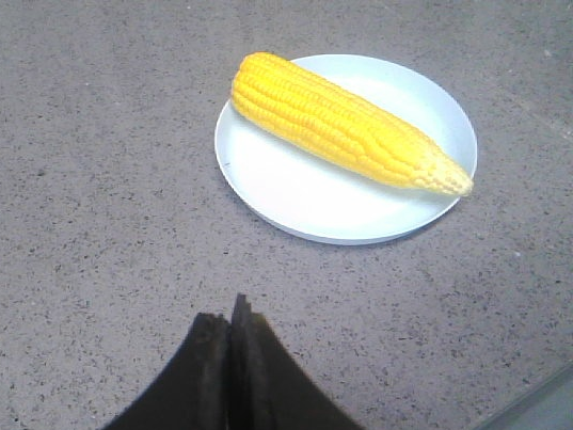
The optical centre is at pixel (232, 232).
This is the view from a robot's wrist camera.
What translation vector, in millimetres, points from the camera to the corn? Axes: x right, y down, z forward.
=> (43, -89, 362)
